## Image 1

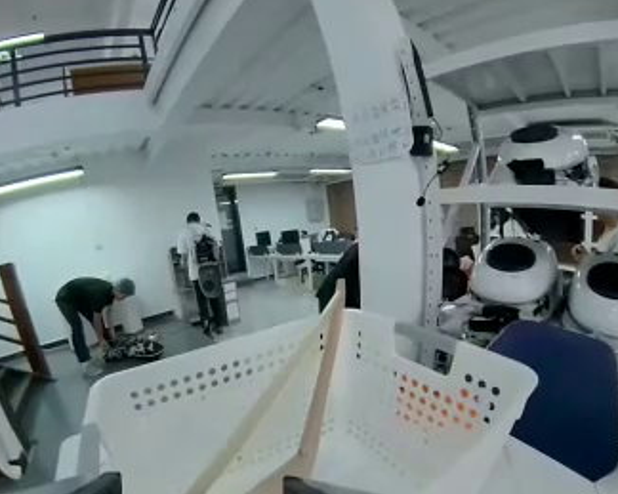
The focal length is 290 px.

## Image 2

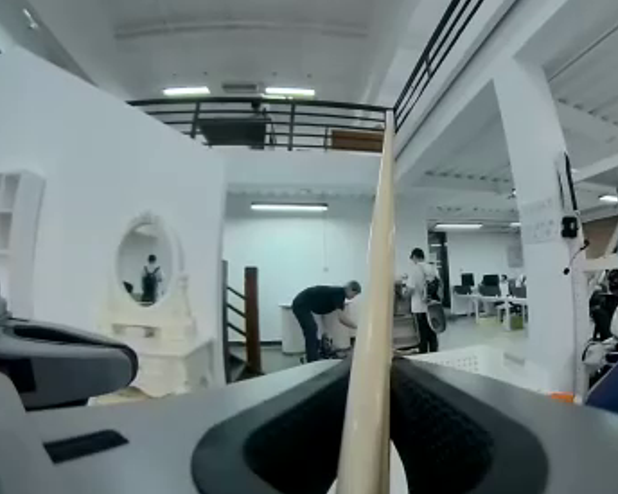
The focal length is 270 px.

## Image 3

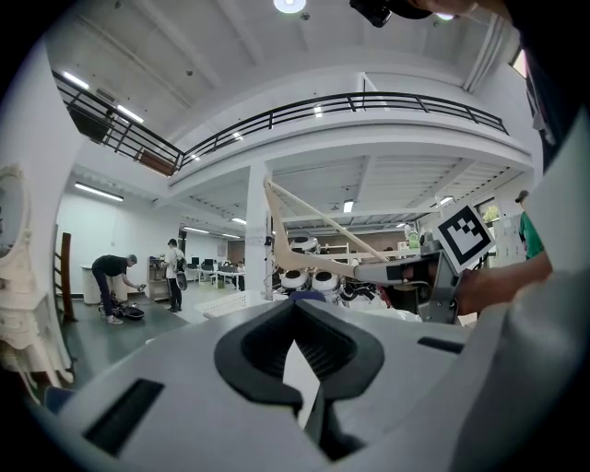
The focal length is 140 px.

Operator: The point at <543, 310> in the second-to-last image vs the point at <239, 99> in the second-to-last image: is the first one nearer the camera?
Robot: yep
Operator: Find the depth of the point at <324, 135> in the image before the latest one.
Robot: 12.0 ft
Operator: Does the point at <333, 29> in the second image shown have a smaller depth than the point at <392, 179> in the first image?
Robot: nope
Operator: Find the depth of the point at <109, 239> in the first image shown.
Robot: 10.9 ft
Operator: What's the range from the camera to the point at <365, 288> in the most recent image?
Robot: 4.1 ft
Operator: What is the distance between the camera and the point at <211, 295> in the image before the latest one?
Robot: 6.2 ft
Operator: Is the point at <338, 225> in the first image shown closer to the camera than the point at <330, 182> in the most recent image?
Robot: nope
